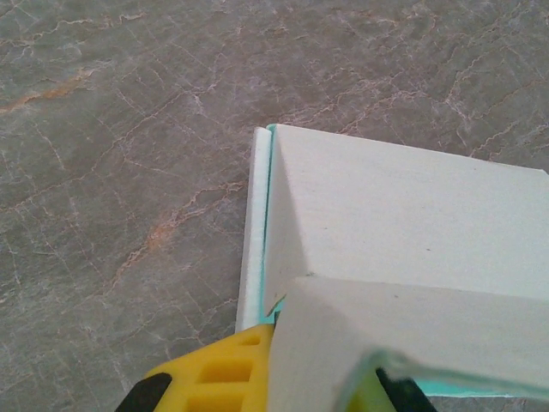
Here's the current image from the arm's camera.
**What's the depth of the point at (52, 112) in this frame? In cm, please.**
17.9

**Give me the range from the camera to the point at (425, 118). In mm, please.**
223

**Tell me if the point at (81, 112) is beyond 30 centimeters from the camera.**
No

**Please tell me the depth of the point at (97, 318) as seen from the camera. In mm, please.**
150

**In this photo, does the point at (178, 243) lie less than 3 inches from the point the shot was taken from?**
No

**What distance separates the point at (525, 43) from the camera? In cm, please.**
26.8

